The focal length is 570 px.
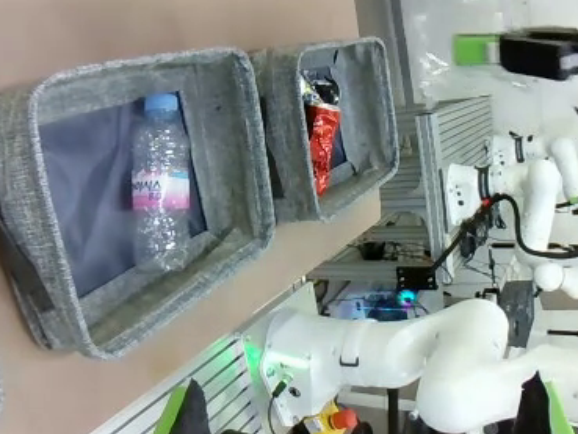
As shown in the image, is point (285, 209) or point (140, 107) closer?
point (140, 107)

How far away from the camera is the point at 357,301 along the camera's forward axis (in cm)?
277.5

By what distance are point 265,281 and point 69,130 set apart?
13.69 inches

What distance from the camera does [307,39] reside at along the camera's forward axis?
32.96 inches

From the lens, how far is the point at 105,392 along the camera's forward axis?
20.21 inches

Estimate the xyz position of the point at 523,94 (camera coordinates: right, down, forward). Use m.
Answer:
(1.342, -0.720, 3.046)

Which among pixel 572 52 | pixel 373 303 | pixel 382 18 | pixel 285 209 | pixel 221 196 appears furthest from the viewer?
pixel 382 18

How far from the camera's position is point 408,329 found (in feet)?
2.862

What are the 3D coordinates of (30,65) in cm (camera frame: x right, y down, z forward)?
(-22.3, -13.2, 44.6)

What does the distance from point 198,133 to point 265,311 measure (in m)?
0.433

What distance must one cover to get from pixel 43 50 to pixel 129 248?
204 millimetres

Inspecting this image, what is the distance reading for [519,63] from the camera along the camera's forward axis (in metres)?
0.386

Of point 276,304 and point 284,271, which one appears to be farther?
point 276,304

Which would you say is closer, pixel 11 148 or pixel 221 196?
pixel 11 148

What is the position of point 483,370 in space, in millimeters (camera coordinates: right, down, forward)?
(274, 217, 755)

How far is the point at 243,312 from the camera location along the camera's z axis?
0.702m

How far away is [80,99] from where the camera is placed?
1.581 feet

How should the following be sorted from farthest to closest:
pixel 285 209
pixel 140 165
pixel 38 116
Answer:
pixel 285 209
pixel 140 165
pixel 38 116

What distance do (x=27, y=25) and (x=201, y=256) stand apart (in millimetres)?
295

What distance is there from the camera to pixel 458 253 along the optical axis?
199.1 centimetres

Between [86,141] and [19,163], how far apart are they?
0.434ft

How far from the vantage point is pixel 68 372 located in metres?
0.477

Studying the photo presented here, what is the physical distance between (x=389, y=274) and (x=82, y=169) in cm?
170.2
